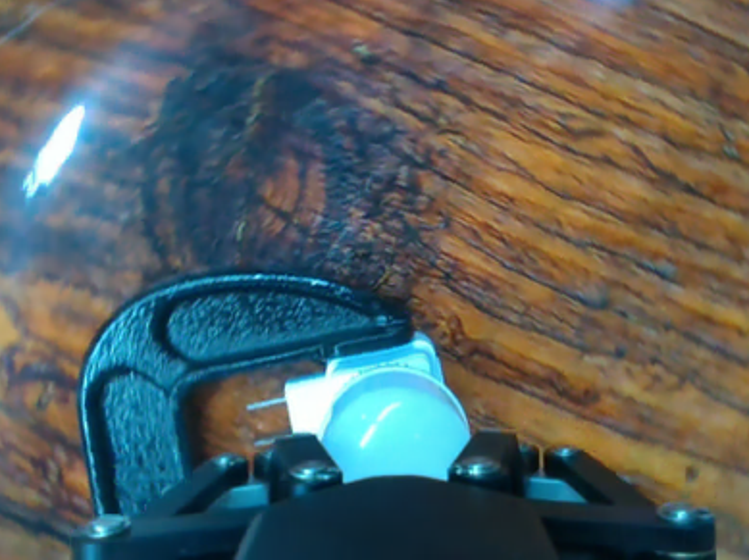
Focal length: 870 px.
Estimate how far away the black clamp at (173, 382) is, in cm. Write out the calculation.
Real size: about 11.8 cm
Opposite edges: (83, 440), (330, 283)
Size in pixels = sqrt((330 - 83)^2 + (440 - 283)^2) = 293 px
Depth = focal length * real size / size in pixels = 870 * 11.8 / 293 = 35.0 cm
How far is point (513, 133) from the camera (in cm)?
37.0
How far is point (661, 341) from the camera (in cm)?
37.4
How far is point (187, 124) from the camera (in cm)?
36.4
